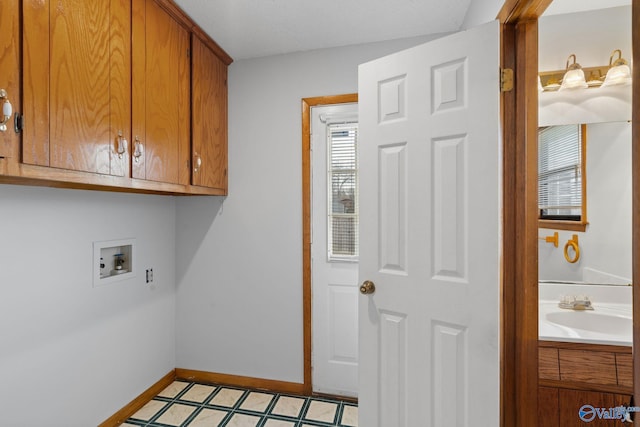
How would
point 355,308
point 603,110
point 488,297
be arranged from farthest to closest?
point 355,308 → point 603,110 → point 488,297

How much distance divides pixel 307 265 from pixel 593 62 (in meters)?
1.94

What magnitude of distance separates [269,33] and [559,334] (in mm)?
2166

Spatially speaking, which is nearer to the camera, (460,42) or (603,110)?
(460,42)

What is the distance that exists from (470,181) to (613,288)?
100cm

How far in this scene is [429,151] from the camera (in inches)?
58.5

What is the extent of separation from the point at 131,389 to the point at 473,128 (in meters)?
2.44

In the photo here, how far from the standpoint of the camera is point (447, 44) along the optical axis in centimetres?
143

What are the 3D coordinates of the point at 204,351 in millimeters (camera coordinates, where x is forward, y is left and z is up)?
(2594, 861, -1028)

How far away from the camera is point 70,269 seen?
1.80 meters

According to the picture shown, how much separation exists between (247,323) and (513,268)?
1816mm

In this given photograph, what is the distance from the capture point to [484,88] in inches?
52.9

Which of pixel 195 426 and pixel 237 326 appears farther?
pixel 237 326

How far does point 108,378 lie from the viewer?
202 centimetres

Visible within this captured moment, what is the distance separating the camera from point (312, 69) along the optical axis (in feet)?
7.82

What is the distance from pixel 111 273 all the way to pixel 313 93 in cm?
171

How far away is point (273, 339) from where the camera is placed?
96.7 inches

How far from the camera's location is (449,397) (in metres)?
1.46

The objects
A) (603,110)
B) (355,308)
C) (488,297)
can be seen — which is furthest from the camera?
(355,308)

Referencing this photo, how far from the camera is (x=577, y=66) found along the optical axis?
1741 mm

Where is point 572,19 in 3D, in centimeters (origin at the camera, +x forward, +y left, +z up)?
(175, -127, 98)

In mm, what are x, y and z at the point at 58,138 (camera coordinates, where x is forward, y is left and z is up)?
(1264, 949, 272)

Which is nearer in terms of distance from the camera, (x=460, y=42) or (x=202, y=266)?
(x=460, y=42)
